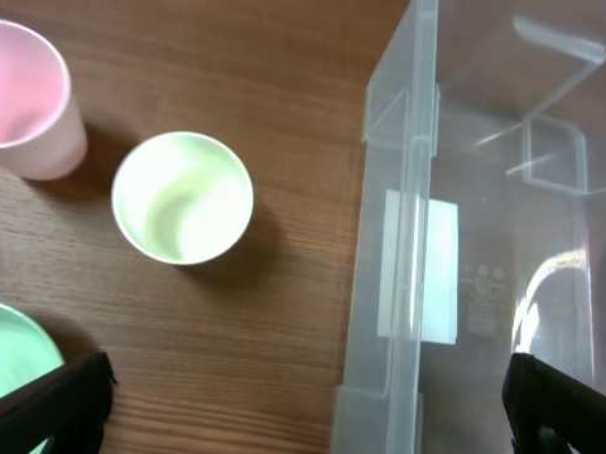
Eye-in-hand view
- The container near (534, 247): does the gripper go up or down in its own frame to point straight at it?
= down
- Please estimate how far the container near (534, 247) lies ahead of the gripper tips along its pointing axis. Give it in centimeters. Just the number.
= 26.3
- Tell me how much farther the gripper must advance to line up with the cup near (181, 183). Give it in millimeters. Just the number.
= 210
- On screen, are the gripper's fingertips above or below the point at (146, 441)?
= above
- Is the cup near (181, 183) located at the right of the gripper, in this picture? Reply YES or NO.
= NO
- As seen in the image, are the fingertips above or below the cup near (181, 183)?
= below
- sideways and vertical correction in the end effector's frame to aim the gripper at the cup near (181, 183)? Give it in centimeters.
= 9.2 left, 3.0 down
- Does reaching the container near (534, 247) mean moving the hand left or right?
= right
